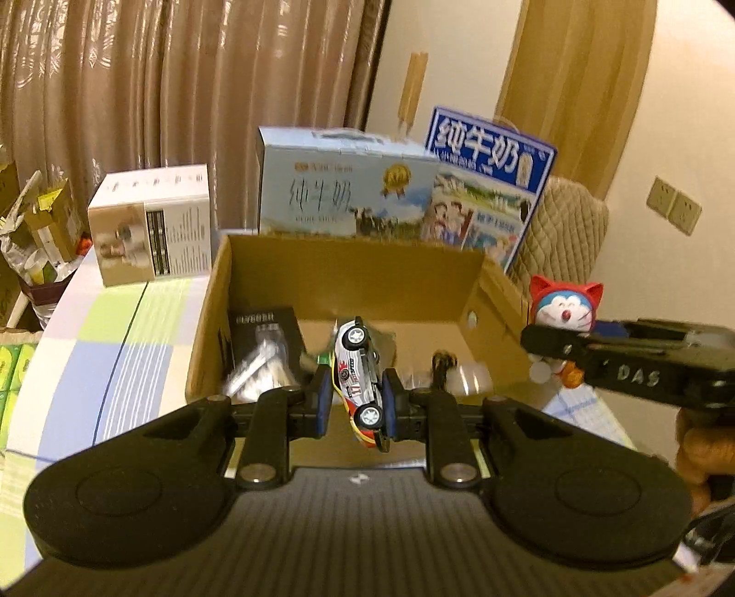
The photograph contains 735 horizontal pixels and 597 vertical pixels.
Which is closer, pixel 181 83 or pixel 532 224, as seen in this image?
pixel 532 224

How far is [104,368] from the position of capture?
0.315 metres

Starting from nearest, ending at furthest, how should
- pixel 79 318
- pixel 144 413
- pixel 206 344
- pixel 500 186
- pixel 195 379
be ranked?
pixel 195 379, pixel 206 344, pixel 144 413, pixel 79 318, pixel 500 186

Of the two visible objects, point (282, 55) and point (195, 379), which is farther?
point (282, 55)

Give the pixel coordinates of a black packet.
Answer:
[264,342]

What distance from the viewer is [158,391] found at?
31.9 centimetres

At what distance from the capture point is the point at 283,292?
0.412 meters

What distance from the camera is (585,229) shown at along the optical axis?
775 millimetres

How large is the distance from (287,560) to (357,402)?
92 mm

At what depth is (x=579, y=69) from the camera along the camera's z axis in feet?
1.748

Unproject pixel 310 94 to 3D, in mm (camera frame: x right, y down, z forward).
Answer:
(-190, -772, 1179)

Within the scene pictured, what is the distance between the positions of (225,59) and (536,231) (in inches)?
47.05

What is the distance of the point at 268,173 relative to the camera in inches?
16.77

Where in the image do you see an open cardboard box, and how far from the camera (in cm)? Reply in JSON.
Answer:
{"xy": [348, 271], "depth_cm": 41.1}

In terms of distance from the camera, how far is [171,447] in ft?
0.202

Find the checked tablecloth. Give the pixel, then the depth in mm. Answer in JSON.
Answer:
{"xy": [115, 348], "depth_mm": 342}

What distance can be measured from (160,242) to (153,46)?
1.016 metres

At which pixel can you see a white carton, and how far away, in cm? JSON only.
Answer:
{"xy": [152, 225], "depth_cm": 39.7}

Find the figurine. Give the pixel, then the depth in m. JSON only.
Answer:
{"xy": [562, 315], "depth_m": 0.182}

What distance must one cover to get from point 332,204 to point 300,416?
1.399 feet

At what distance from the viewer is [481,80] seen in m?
0.600

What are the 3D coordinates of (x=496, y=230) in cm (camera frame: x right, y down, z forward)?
(25.2, -11.2, 58.8)
